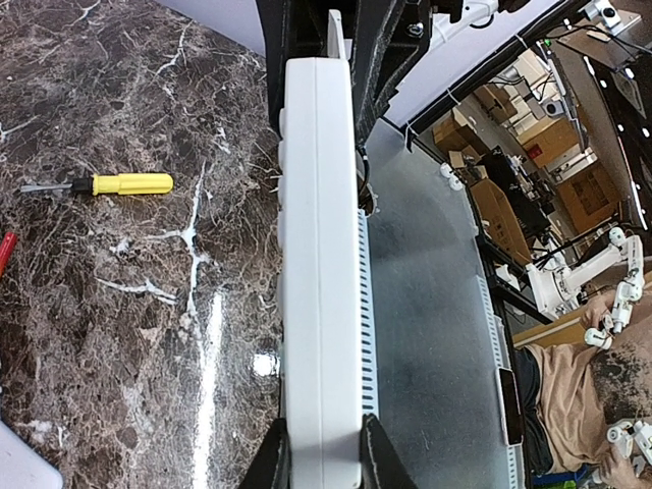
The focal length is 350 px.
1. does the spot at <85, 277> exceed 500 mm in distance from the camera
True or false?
false
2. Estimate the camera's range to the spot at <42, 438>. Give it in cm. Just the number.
16.1
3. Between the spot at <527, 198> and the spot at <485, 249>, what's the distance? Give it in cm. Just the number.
273.4
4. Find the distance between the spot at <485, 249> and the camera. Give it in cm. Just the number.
76.2
